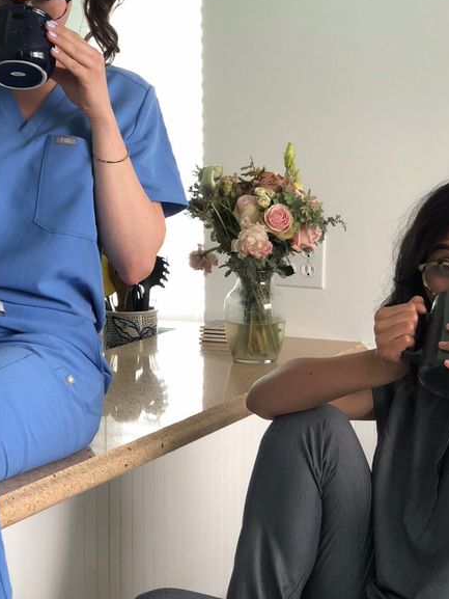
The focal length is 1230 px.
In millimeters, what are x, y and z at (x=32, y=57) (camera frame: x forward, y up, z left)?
(1437, 281, 224)

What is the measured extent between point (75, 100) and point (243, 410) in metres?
0.64

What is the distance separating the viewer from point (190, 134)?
10.2 ft

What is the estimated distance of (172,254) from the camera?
10.4ft

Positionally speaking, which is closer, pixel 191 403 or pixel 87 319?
pixel 87 319

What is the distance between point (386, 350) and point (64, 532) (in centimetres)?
54

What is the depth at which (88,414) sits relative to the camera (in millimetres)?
1505

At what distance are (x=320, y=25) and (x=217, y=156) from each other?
33 cm

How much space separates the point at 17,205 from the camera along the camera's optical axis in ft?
5.08

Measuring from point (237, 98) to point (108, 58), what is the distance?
2.43ft

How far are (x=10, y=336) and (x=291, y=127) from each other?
109 cm

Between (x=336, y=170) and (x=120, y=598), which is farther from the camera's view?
(x=336, y=170)

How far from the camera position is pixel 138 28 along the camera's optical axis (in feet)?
10.3

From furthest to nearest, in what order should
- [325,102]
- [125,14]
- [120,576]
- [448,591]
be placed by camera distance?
[125,14] → [325,102] → [120,576] → [448,591]

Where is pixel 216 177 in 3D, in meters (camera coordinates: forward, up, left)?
(2.28, 0.23, 0.02)

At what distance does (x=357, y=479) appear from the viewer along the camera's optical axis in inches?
60.3

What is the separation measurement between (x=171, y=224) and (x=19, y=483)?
6.02 feet

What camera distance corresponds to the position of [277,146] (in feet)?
7.99

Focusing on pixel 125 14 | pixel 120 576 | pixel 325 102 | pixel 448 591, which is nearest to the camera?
pixel 448 591

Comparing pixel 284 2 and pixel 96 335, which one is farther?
pixel 284 2

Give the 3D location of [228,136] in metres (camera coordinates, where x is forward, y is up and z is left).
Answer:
(2.48, 0.33, -0.01)

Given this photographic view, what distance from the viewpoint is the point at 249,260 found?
2237 mm

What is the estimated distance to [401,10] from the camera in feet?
7.54
